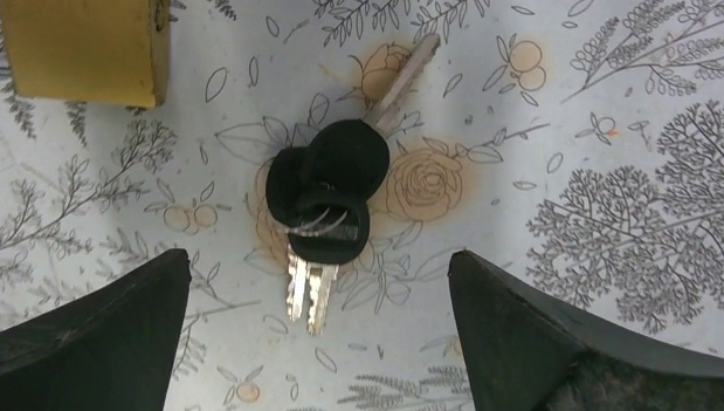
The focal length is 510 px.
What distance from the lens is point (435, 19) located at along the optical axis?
0.526ft

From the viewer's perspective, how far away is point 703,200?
18.5 cm

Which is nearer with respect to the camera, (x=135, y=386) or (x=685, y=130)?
(x=135, y=386)

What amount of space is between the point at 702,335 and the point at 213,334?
7.36 inches

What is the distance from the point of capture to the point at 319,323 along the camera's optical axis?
19.2cm

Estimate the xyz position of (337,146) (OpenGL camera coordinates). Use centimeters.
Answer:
(-0.8, 1.9, -16.0)

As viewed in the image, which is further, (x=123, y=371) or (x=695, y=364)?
(x=123, y=371)

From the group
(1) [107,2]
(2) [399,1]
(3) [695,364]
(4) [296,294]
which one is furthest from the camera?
(4) [296,294]

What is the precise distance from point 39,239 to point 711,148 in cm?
23.8

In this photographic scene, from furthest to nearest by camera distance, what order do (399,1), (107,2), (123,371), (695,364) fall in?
(399,1)
(107,2)
(123,371)
(695,364)

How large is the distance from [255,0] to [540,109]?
0.099 metres

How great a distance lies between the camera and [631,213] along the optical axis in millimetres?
185

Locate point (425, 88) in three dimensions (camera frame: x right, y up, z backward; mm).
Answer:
(20, 38, -167)

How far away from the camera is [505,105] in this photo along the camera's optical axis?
0.170 metres

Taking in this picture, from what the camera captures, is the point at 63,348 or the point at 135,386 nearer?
the point at 63,348

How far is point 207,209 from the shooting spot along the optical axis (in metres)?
0.175

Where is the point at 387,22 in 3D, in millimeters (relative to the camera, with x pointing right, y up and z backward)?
(8, 57, -160)

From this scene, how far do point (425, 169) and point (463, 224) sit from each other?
0.025m

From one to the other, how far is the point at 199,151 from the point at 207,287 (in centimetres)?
5.1

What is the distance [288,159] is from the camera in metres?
0.167

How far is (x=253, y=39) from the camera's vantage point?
0.521 ft

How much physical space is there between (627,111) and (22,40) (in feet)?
0.625

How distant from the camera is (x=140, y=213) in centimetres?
17.4
